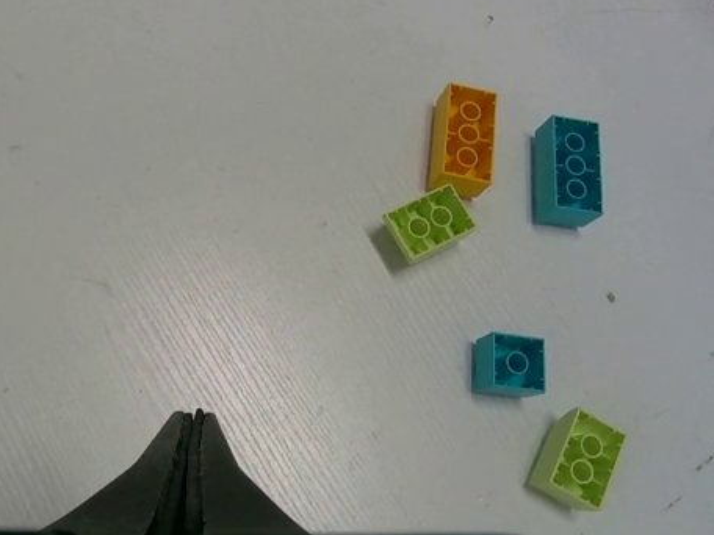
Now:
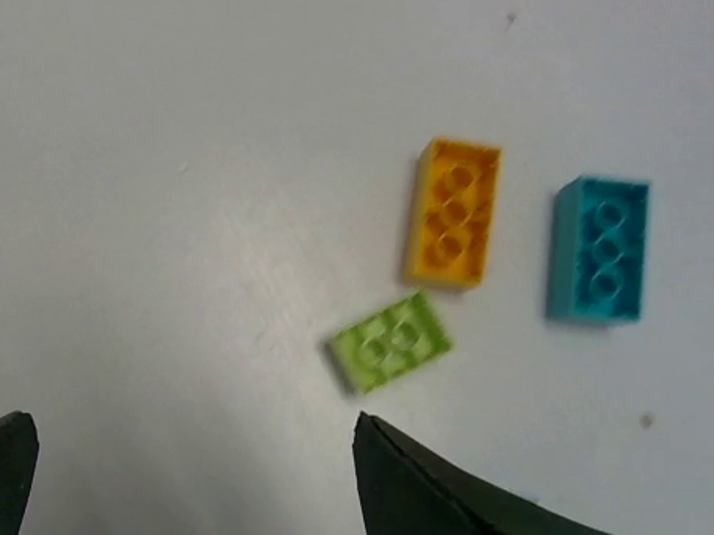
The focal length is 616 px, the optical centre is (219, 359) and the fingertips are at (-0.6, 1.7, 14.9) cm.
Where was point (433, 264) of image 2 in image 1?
[455, 169]
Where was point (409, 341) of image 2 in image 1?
[443, 220]
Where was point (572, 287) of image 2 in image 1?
[554, 190]
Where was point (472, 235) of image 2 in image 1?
[481, 150]
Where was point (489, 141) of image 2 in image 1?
[487, 89]
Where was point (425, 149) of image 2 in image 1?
[441, 95]
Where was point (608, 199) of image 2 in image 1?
[572, 131]
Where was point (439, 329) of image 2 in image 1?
[465, 211]
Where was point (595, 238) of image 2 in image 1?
[566, 157]
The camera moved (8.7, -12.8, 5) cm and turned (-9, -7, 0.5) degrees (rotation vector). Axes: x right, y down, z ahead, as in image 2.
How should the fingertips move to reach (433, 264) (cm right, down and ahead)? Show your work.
Match in image 1: (455, 169)
Lens distortion: small
Corrected for the turn = (455, 169) rotated by (9, 7, -0.5) degrees = (564, 38)
Parallax in y = 38 - 264 = -226 px
Pixels from centre = 38 - 359 = -321 px
Depth = (focal length * move down - pixels from centre * move ahead) / parallax = (616 * (-12.8) - (-321) * 5) / (-226) = (-7884.8 - (-1605)) / (-226) = -6279.8 / (-226) = 27.8 cm
Right of the camera = (x - centre x) * depth / focal length = (433 - 219) * 27.8 / 616 = 9.7 cm
Down from the camera = (y - centre y) * depth / focal length = (264 - 359) * 27.8 / 616 = -4.3 cm
Offset = (right, down, depth) - fingertips = (9.7, -4.3, 27.8) - (-0.6, 1.7, 14.9) = (10.3, -6.0, 12.9) cm
Would closing now pinch that exact spot? no
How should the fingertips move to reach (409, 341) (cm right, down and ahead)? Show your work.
Match in image 1: (443, 220)
Lens distortion: small
Corrected for the turn = (443, 220) rotated by (9, 7, -0.5) degrees = (546, 100)
Parallax in y = 100 - 341 = -241 px
Pixels from centre = 100 - 359 = -259 px
Depth = (focal length * move down - pixels from centre * move ahead) / parallax = (616 * (-12.8) - (-259) * 5) / (-241) = (-7884.8 - (-1295)) / (-241) = -6589.8 / (-241) = 27.3 cm
Right of the camera = (x - centre x) * depth / focal length = (409 - 219) * 27.3 / 616 = 8.4 cm
Down from the camera = (y - centre y) * depth / focal length = (341 - 359) * 27.3 / 616 = -0.8 cm
Offset = (right, down, depth) - fingertips = (8.4, -0.8, 27.3) - (-0.6, 1.7, 14.9) = (9.0, -2.5, 12.4) cm
Would closing now pinch that exact spot? no
